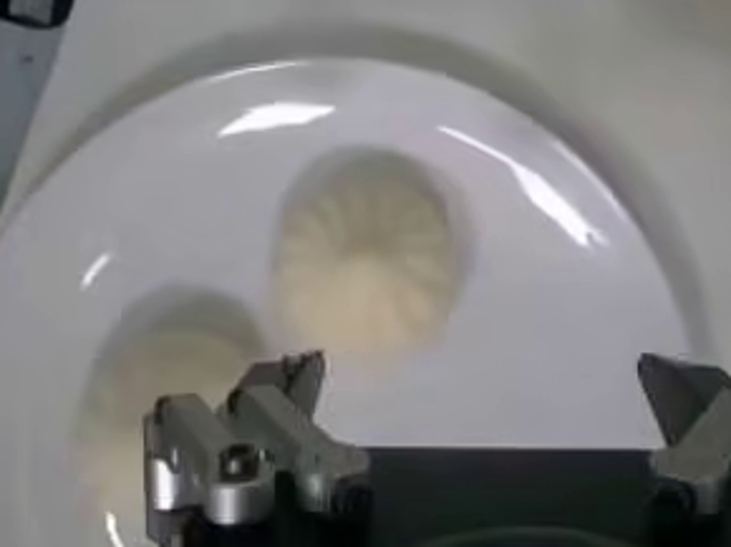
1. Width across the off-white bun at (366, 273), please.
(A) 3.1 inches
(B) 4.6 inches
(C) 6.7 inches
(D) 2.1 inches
A
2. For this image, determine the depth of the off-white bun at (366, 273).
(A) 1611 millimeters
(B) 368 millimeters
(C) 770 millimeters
B
